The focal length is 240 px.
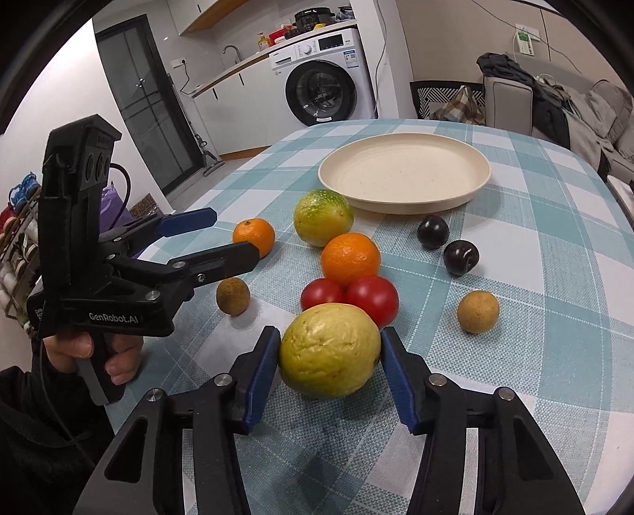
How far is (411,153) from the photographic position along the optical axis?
318 millimetres

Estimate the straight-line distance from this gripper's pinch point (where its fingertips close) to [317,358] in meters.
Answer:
0.04

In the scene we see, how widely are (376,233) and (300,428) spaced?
0.16 metres

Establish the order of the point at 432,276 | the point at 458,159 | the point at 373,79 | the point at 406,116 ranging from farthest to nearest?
the point at 406,116 > the point at 373,79 > the point at 458,159 > the point at 432,276

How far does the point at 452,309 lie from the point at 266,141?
7.079 feet

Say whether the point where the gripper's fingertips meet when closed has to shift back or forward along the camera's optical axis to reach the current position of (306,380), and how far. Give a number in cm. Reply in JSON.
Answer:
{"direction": "back", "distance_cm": 3.4}

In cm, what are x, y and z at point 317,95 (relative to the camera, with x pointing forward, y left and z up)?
(137.6, 7.2, 125.4)

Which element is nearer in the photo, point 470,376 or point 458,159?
point 470,376

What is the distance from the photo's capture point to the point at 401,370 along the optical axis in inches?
3.25

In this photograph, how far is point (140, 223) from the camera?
0.15 meters

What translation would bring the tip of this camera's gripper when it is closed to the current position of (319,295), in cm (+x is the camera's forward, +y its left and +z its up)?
(1.5, 0.6, 2.4)

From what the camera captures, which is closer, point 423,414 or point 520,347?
point 423,414

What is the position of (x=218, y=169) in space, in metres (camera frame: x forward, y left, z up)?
(2.234, 1.172, 1.114)

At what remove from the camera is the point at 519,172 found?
0.23m

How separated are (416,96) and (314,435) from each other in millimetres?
2007

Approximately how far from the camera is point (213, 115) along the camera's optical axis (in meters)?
1.82

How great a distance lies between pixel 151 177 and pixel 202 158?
43.07 inches

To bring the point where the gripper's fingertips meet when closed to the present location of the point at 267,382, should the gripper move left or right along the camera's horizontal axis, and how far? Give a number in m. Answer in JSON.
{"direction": "left", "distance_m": 0.025}

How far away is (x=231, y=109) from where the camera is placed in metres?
1.68

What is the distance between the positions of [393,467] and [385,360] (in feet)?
0.19

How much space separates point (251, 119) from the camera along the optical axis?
66.59 inches

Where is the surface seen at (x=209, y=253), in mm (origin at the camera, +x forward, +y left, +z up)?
(119, 64, 11)

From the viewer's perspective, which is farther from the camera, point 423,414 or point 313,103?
point 313,103

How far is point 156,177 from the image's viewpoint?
1835 mm

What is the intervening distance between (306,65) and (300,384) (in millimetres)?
1637

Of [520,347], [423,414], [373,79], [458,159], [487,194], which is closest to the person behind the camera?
[423,414]

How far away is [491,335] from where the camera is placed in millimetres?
121
